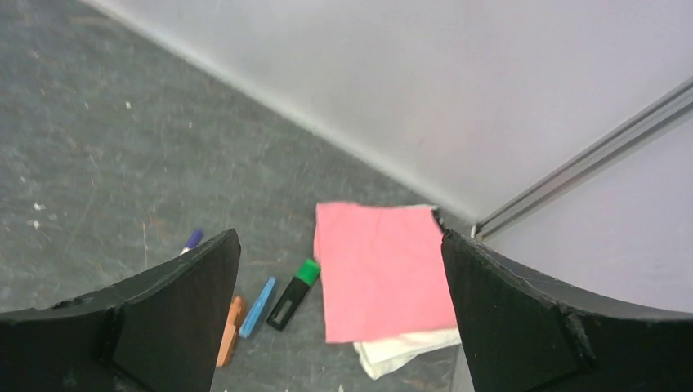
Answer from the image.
Check whether the distance from the camera to the pink cloth at pixel (380,270) exceeds 25 centimeters.
Answer: Yep
Straight-line distance, the green cap at pixel (308,271) to the point at (548,202)? A rough figure will do. Reply in plain English.
Answer: Just about 41 centimeters.
Compute the norm of the vector from the point at (393,82) to the white cloth at pixel (404,350). A rough figure will do. Reply in plain English.
Answer: 41 centimeters or so.
Give me the range from the camera to the green cap at pixel (308,271). A rough figure will do. Reply in plain English.
Answer: I'd estimate 51 centimeters.
The blue marker at pixel (257,307) to the point at (284,153), how far? A rough figure will do. Reply in plain English.
Answer: Roughly 28 centimeters in a straight line.
What's the difference between how far the point at (548,202) is and how far the white cloth at pixel (404,350) is from the camera? A rough figure will do. Reply in plain English.
Answer: 10 centimeters farther.
